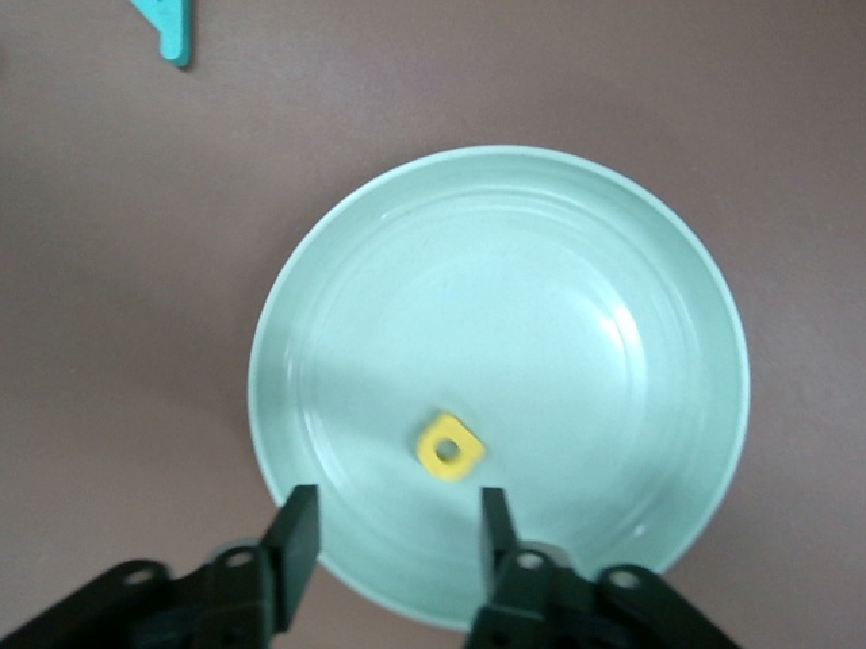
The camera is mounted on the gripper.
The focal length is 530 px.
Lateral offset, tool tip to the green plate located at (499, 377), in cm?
I'd say 3.9 cm to the right.
